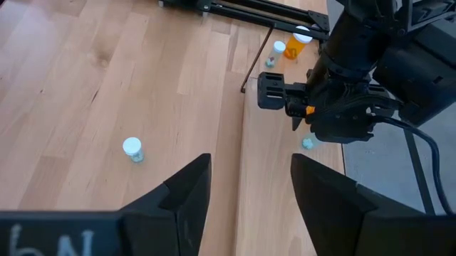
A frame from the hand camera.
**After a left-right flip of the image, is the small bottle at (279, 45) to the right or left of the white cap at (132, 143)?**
left

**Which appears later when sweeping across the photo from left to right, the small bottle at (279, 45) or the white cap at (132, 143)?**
the small bottle

